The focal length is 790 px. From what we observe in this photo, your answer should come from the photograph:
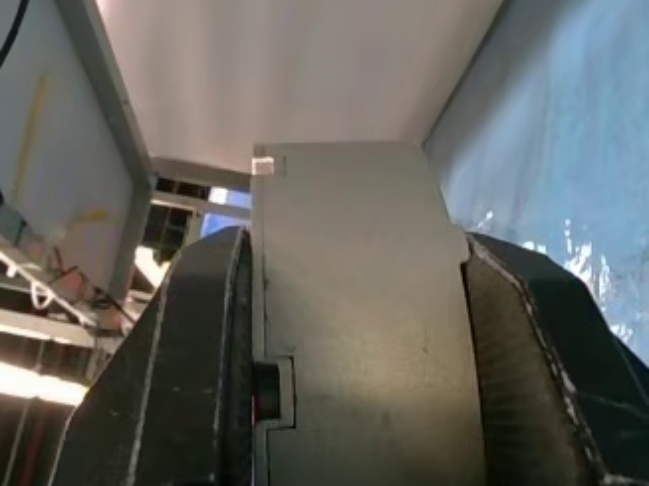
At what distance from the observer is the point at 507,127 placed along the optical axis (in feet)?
2.124

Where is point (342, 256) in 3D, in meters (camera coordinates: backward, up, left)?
(-0.094, -0.002, -0.002)

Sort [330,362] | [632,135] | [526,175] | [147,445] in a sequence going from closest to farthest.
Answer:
[147,445] < [330,362] < [632,135] < [526,175]

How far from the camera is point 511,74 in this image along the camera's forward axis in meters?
0.666

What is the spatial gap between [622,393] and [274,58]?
2.795 feet

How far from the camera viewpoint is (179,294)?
0.262 feet

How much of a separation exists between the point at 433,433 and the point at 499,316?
1.4 cm

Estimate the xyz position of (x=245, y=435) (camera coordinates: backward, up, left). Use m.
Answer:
(-0.071, -0.017, 0.007)

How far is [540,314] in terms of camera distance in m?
0.076

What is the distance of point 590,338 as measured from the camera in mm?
74

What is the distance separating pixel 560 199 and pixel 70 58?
543 mm

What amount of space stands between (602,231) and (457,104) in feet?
1.557

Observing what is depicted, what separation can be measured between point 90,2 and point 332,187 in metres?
0.721

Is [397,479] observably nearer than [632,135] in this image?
Yes

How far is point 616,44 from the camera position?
0.440m

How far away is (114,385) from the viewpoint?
7.0cm

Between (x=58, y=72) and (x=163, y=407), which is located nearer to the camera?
(x=163, y=407)

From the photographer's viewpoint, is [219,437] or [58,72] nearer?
[219,437]

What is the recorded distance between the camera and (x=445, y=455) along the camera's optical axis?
82mm

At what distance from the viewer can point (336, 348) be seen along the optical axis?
86 mm

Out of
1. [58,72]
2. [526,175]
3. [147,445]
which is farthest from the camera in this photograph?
[58,72]

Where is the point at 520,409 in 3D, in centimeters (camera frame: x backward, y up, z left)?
(-7.4, -1.5, -1.8)

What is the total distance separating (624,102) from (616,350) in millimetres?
376
